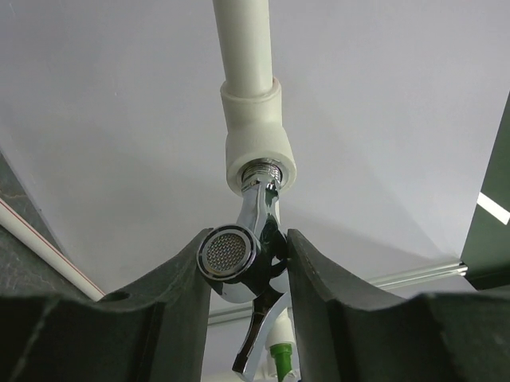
nearest to gripper (the shiny silver faucet | the white pipe at pixel [241, 19])	the shiny silver faucet
